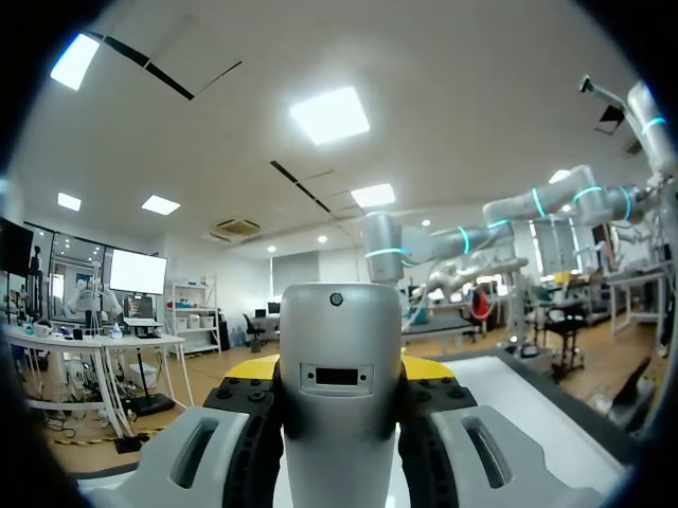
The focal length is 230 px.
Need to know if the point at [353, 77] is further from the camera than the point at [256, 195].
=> No.
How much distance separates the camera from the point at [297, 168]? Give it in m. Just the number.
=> 2.59
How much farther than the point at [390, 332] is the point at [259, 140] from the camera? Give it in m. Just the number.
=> 1.89
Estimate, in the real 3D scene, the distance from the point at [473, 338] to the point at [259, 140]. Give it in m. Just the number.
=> 4.67
